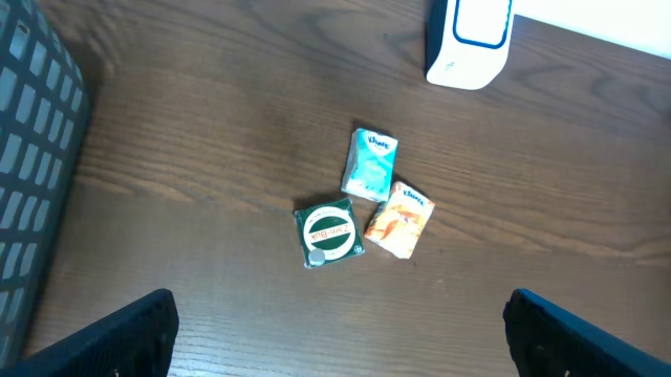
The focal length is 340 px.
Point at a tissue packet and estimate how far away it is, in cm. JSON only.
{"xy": [371, 158], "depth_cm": 37.9}
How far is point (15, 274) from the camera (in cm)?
27.1
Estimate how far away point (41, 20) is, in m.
0.248
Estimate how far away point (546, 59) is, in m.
0.510
